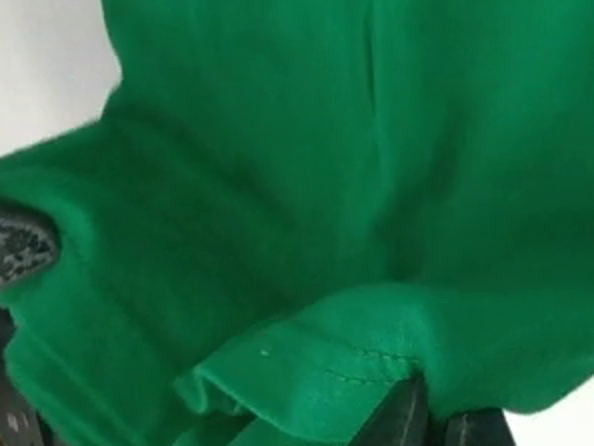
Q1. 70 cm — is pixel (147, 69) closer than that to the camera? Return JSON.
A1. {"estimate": true}

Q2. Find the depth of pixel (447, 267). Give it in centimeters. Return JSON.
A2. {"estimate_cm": 21.4}

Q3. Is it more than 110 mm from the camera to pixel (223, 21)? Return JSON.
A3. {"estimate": true}

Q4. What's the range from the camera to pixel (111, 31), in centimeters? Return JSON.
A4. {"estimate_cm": 29.4}

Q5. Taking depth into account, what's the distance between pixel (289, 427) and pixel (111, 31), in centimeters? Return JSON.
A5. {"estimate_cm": 17.4}

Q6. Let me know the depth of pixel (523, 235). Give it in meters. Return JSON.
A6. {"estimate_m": 0.197}

